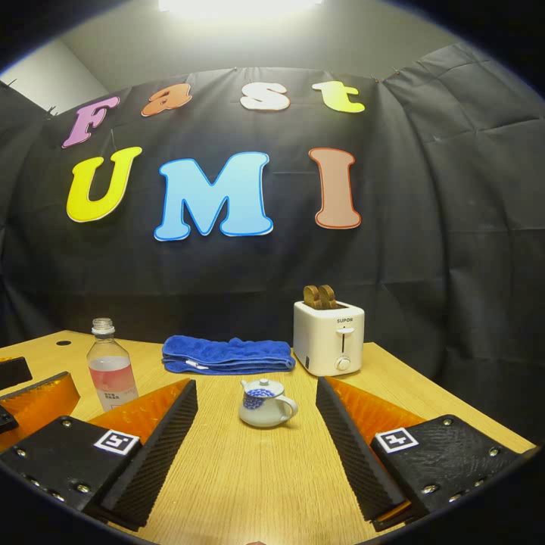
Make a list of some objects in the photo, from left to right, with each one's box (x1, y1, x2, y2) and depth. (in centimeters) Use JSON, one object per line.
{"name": "yellow letter U", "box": [67, 147, 142, 223], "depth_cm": 64.8}
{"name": "clear plastic bottle", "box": [86, 318, 139, 411], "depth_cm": 23.5}
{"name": "blue letter M", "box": [154, 152, 273, 241], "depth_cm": 67.3}
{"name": "blue towel", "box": [162, 335, 294, 375], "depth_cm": 55.0}
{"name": "white and blue teapot", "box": [238, 378, 298, 428], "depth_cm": 29.8}
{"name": "white toaster", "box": [293, 301, 365, 376], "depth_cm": 46.3}

